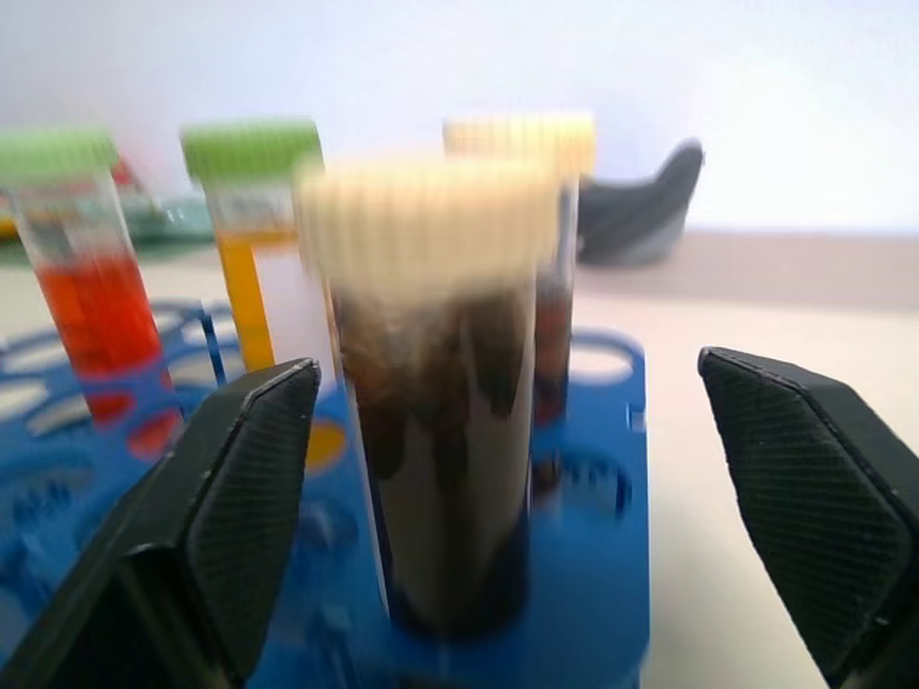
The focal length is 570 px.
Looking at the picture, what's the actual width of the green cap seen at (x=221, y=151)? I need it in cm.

Approximately 1.5 cm.

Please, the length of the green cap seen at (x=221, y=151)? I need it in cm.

Approximately 3.4 cm.

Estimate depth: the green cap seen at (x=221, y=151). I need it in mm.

Approximately 140 mm.

